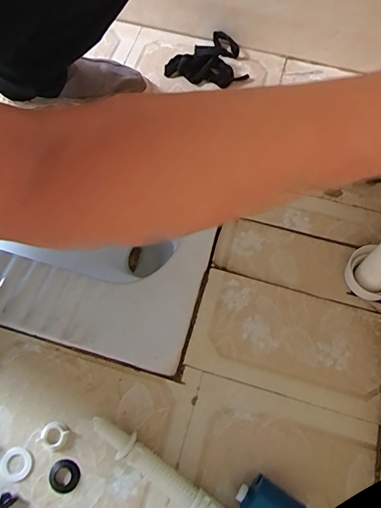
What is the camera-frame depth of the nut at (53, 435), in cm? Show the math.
Edge pixels: (64, 423), (48, 447)
Actual span across the view ≈ 3.7 cm
Apparent span = √((64 - 48)² + (447 - 423)²) = 29 px
Focal length ≈ 380 px
Distance from the camera = focal length × actual span / apparent span = 380 × 3.7 / 29 = 48.5 cm
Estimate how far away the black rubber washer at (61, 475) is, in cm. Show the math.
Edge pixels: (64, 458), (64, 494)
Actual span across the view ≈ 4.3 cm
Apparent span = 494 - 458 = 36 px
Distance from the camera = focal length × actual span / apparent span = 380 × 4.3 / 36 = 45.4 cm
